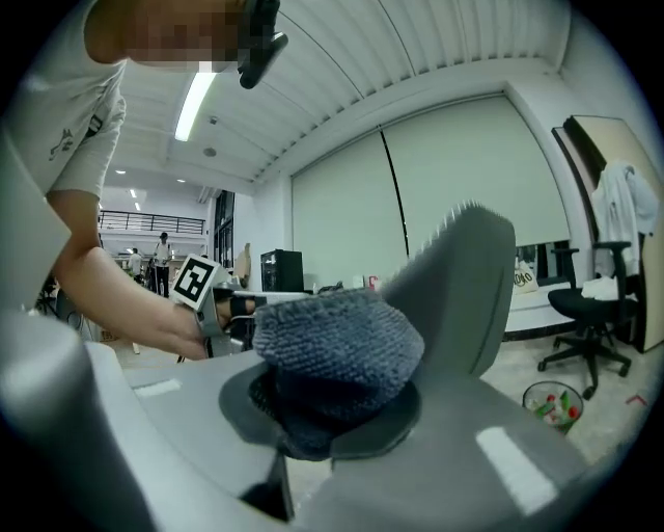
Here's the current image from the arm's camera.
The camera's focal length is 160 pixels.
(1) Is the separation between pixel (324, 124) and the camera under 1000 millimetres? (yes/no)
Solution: no
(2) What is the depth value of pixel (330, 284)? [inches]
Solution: around 86.1 inches
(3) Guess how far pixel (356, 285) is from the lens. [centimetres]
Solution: around 191.5 centimetres
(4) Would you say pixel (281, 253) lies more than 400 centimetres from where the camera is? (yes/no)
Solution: no
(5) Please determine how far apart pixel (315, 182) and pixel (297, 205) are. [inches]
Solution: around 20.4 inches
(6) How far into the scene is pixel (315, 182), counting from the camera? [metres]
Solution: around 2.369 metres
